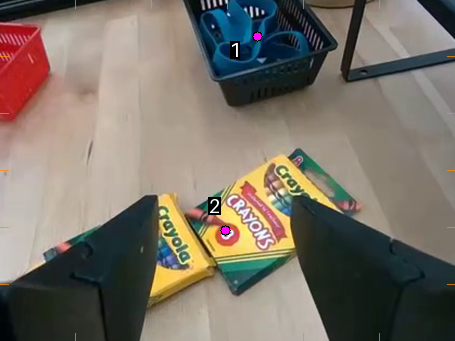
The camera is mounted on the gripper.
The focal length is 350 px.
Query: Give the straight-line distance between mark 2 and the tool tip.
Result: around 16.0 centimeters
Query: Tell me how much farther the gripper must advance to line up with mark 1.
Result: around 28.0 centimeters
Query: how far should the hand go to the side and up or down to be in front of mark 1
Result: right by 5.1 centimeters and up by 3.9 centimeters
